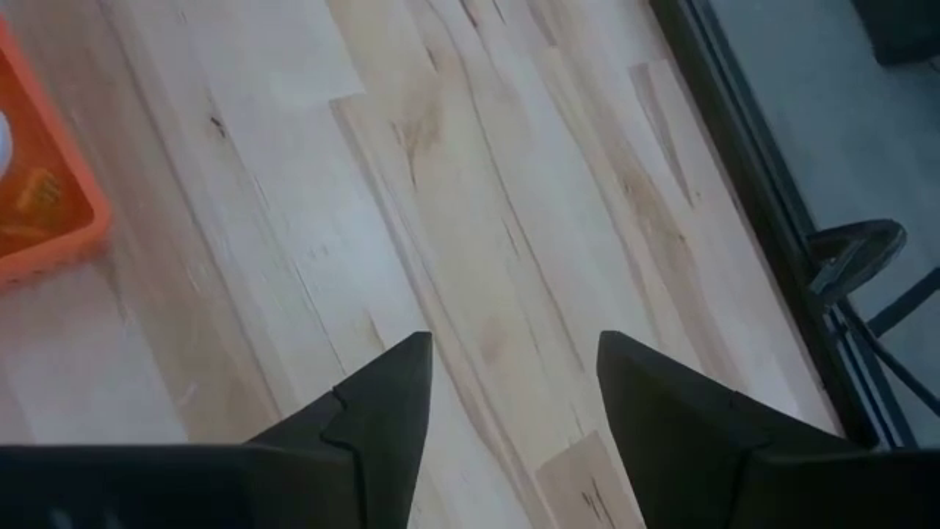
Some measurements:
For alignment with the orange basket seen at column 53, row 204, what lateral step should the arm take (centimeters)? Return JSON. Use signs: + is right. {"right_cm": -14.2}
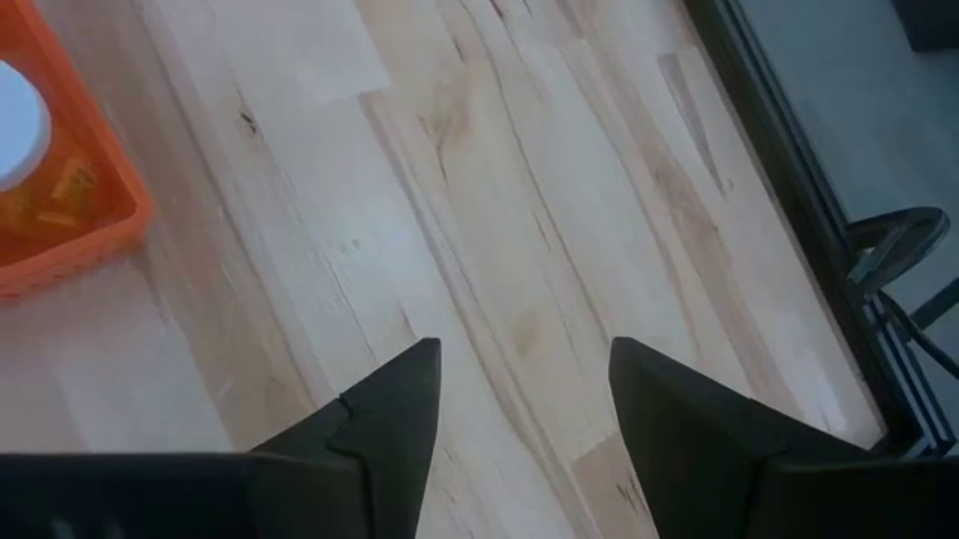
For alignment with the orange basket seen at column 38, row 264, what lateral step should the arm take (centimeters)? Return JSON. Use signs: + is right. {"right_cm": -14.0}
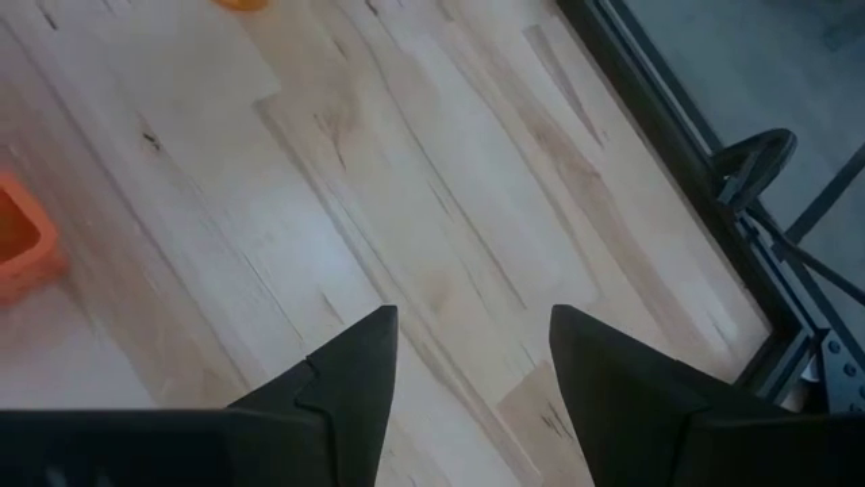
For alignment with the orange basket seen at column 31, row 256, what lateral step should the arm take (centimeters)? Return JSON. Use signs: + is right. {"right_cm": -14.3}
